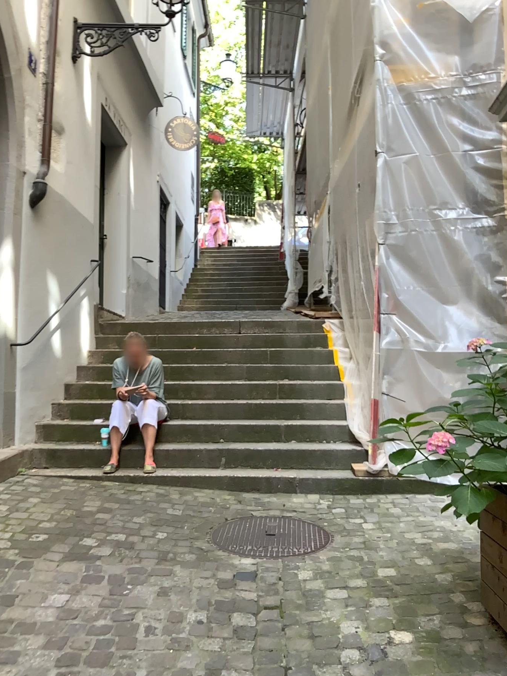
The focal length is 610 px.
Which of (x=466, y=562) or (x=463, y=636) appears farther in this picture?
(x=466, y=562)

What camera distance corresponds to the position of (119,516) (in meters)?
3.63

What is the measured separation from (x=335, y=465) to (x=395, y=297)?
1.42m

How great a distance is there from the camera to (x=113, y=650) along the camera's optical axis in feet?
7.30

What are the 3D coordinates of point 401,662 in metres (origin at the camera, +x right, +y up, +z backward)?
(0.51, -1.13, -2.11)

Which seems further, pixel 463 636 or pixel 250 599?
pixel 250 599

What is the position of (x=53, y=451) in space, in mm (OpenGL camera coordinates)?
(-1622, -921, -4935)

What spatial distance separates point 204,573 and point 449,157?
3438mm

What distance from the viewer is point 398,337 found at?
4521 millimetres

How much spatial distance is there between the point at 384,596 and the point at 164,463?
101 inches

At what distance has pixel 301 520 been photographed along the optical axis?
3.72 meters

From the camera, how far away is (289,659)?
2.19 meters

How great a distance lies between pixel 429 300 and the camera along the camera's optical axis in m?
4.49

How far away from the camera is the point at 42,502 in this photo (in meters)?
3.75

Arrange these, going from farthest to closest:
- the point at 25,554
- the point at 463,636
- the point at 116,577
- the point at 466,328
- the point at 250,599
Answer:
1. the point at 466,328
2. the point at 25,554
3. the point at 116,577
4. the point at 250,599
5. the point at 463,636

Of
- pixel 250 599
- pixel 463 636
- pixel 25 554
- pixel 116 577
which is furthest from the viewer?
pixel 25 554

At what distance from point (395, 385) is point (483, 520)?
2267mm

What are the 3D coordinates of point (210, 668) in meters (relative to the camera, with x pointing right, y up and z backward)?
(-0.15, -1.16, -2.14)

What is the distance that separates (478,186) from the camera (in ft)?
14.6

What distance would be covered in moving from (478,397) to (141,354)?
3171mm

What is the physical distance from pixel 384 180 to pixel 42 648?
385cm

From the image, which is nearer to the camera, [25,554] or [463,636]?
[463,636]

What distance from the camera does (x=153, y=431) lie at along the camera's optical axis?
4.81m
